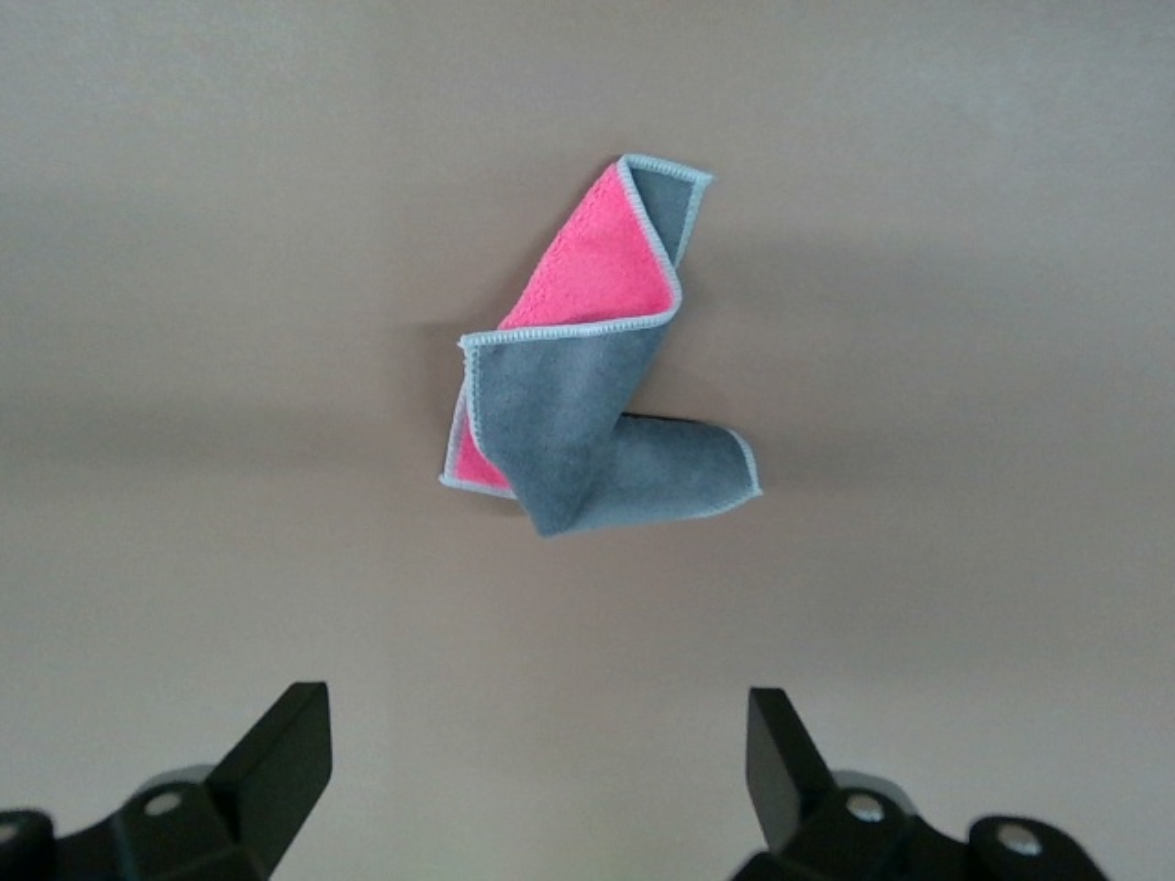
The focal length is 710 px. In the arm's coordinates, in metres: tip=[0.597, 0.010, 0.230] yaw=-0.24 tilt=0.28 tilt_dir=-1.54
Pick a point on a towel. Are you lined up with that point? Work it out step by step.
Towel: at (544, 435)
Going straight down, the gripper lands at: (534, 427)
Error right in the picture ≈ 0.005 m
Error up in the picture ≈ -0.004 m
Picture right, in the arm's axes = (cos(yaw), sin(yaw)) = (cos(-0.24), sin(-0.24)) = (0.971, -0.238)
Picture up, in the arm's axes = (-sin(yaw), cos(yaw)) = (0.238, 0.971)
Move = error right × picture right + error up × picture up = 0.005 × (0.971, -0.238) + (-0.004) × (0.238, 0.971) = (0.004, -0.005) m
Goal = tip + move = (0.597, 0.010) + (0.004, -0.005) = (0.601, 0.005) m
Length of the move = √(0.004² + (-0.005)²) = 0.006 m
Lined up (within 0.02 m)? 0.006 < 0.02, so yes
